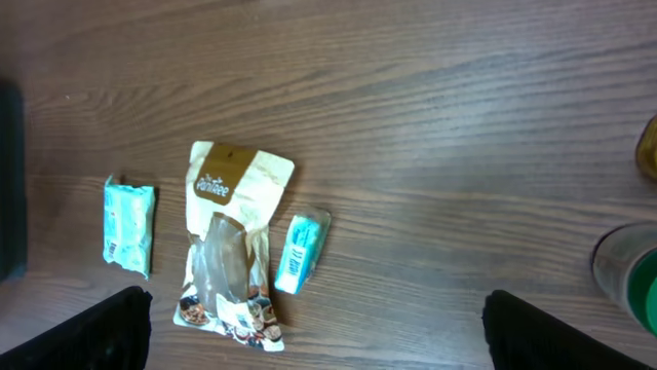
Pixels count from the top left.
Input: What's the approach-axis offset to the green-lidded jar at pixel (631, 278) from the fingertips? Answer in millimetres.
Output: Roughly 92 millimetres.
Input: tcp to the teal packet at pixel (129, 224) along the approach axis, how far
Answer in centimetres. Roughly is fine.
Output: Roughly 29 centimetres.
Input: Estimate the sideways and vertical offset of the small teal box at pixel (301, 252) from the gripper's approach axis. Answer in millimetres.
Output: 23 millimetres left / 114 millimetres down.
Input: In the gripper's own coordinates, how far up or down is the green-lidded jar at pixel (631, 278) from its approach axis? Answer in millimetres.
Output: 67 millimetres down.
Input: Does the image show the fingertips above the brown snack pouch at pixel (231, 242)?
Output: No.
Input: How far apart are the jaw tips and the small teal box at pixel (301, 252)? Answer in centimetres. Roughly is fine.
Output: Roughly 22 centimetres.
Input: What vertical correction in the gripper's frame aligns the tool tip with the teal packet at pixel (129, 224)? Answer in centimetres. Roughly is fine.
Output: 16 centimetres down.
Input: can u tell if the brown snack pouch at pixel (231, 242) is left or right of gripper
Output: Left.
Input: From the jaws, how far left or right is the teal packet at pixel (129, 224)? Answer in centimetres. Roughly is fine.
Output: 26 centimetres left.
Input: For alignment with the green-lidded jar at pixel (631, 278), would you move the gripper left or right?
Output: Right.
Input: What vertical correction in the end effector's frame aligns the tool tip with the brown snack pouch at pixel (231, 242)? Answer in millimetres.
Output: 124 millimetres down.
